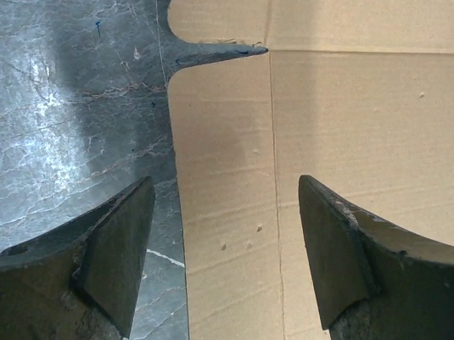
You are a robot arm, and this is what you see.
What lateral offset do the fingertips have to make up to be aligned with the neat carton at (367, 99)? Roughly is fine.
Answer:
Right by 3 in
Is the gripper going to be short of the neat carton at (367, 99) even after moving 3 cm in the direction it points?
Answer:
Yes
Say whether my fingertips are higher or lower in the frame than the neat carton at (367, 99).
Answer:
Lower
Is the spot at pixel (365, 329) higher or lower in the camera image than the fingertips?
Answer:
Lower
